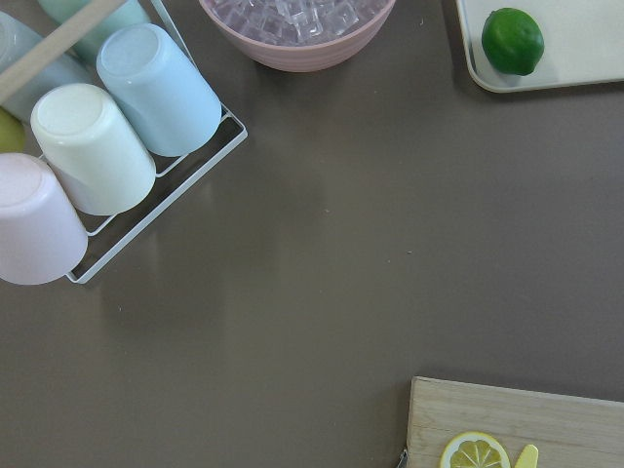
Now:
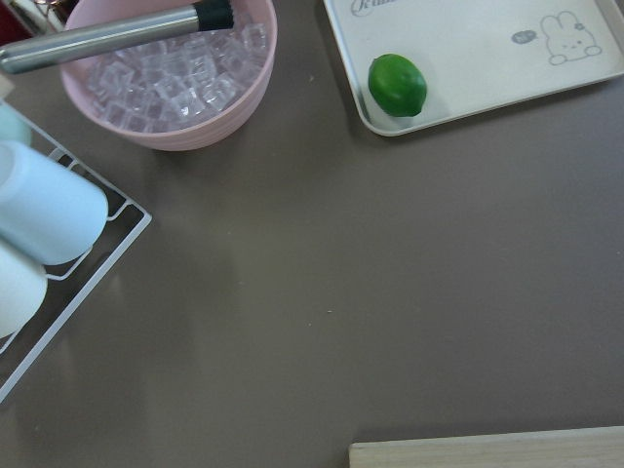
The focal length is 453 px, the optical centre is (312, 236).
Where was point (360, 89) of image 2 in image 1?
[470, 39]
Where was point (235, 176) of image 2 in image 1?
[333, 107]
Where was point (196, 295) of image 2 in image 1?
[281, 214]
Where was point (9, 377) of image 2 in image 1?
[98, 259]
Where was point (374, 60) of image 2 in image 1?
[493, 13]
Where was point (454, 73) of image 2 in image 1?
[570, 38]
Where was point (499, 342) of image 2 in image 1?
[570, 309]
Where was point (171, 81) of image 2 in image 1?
[292, 0]
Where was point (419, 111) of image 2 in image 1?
[531, 71]
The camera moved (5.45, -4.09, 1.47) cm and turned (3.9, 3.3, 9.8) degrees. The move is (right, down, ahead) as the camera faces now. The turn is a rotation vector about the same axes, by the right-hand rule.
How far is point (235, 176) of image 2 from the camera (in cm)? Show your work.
In image 1: (333, 107)
Lens distortion: small
Corrected for the turn = (333, 107) rotated by (-3.9, -3.3, -9.8) degrees = (288, 140)
Parallax in x = 288 - 235 = 53 px
Pixels from centre = 288 - 312 = -24 px
Depth = (focal length * move right - pixels from centre * move ahead) / parallax = (453 * 5.45 - (-24) * 1.47) / 53 = (2468.85 - (-35.28)) / 53 = 2504.13 / 53 = 47.2 cm
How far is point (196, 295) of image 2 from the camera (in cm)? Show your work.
In image 1: (281, 214)
Lens distortion: small
Corrected for the turn = (281, 214) rotated by (-3.9, -3.3, -9.8) degrees = (254, 253)
Parallax in x = 254 - 196 = 58 px
Pixels from centre = 254 - 312 = -58 px
Depth = (focal length * move right - pixels from centre * move ahead) / parallax = (453 * 5.45 - (-58) * 1.47) / 58 = (2468.85 - (-85.26)) / 58 = 2554.11 / 58 = 44.0 cm
